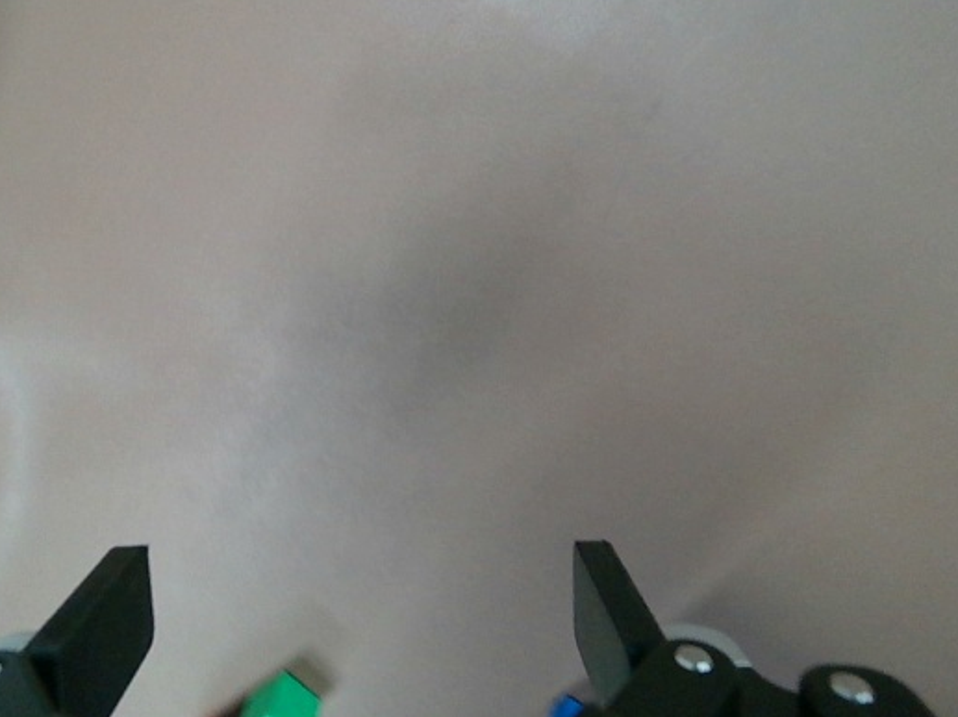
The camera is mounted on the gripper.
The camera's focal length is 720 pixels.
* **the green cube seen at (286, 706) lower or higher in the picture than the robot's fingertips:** lower
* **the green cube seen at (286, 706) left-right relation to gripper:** left
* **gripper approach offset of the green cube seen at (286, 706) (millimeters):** 271
